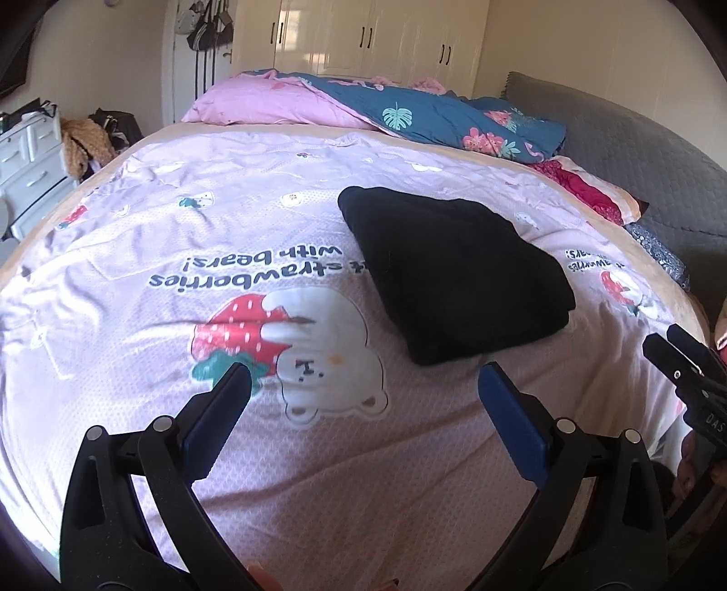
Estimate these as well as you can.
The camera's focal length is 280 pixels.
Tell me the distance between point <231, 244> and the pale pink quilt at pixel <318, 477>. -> 26.9 centimetres.
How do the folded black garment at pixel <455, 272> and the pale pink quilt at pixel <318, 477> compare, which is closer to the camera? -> The pale pink quilt.
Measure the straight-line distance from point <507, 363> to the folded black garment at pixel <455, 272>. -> 9.6 centimetres.
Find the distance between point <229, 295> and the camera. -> 25.0 centimetres.
